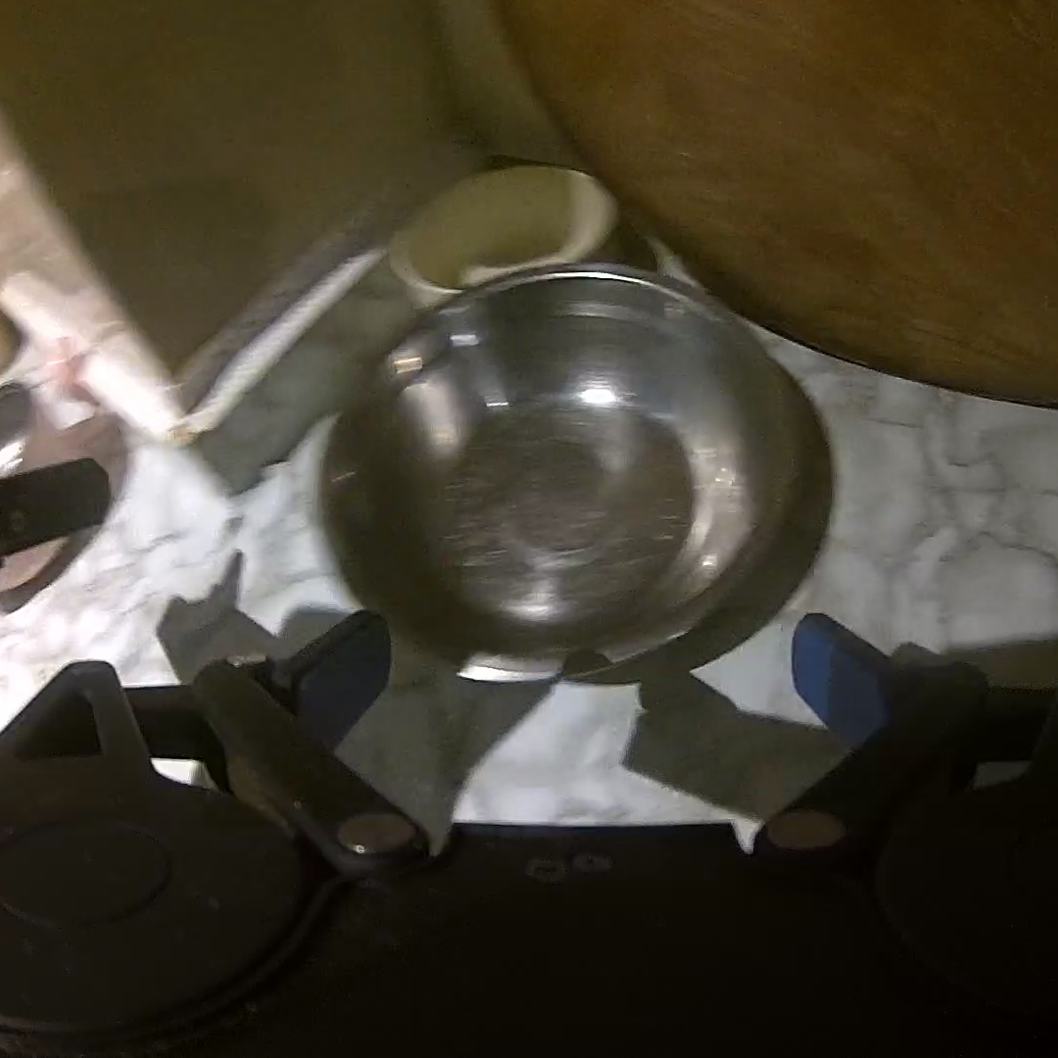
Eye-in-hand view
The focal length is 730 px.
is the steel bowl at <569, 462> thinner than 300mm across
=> Yes
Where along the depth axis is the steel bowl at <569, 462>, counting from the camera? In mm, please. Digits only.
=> 327
